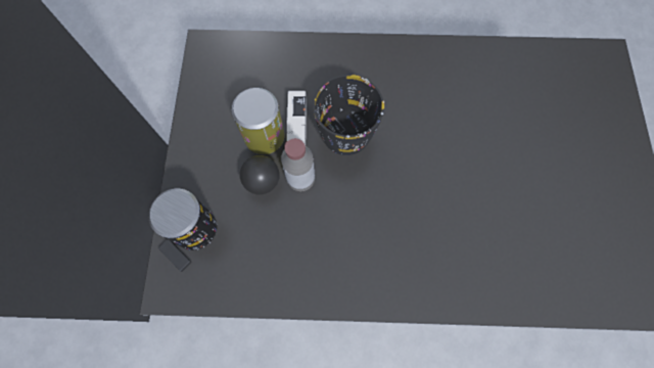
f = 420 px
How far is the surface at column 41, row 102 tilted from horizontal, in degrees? 90
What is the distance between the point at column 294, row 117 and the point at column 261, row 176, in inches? 5
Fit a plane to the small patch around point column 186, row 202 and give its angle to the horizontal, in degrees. 0
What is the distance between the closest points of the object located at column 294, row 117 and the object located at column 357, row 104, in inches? 1
